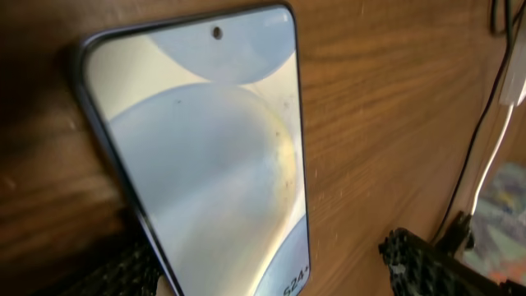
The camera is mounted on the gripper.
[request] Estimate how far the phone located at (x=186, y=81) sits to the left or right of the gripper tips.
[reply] Lining my fingers up with the phone located at (x=186, y=81) takes a sideways move of 0.021 metres to the left.
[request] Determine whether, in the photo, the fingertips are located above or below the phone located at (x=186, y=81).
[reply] In the photo, the fingertips are below the phone located at (x=186, y=81).
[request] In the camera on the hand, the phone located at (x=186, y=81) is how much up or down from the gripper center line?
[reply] In the gripper's frame, the phone located at (x=186, y=81) sits relative to its pointing line, up or down, at 0.056 metres up.
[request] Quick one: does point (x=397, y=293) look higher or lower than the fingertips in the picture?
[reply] In the picture, point (x=397, y=293) appears lower than the fingertips.
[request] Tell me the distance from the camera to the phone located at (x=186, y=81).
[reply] Along the camera's viewing axis, the phone located at (x=186, y=81) is 0.076 metres out.
